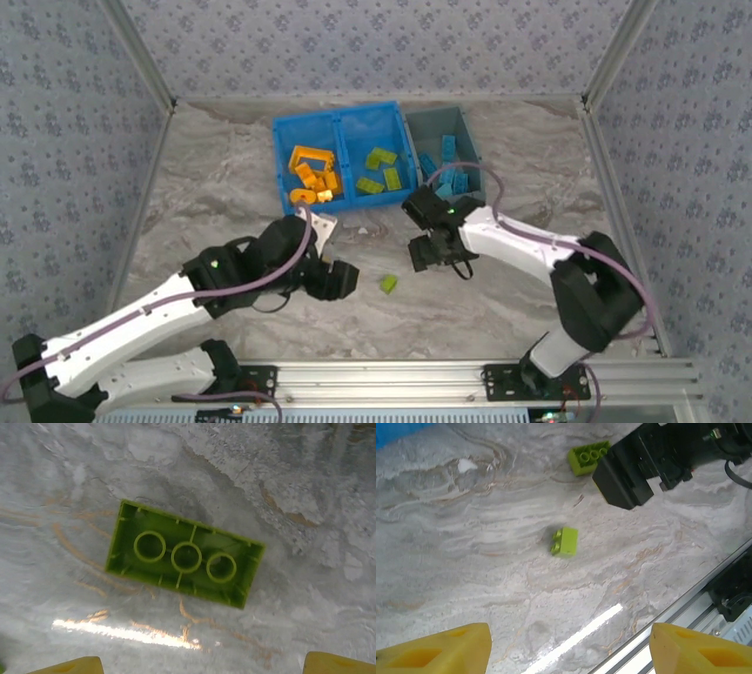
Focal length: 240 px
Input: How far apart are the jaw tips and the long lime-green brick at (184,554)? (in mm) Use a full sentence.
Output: The gap from the gripper tips to the long lime-green brick at (184,554) is around 48 millimeters.
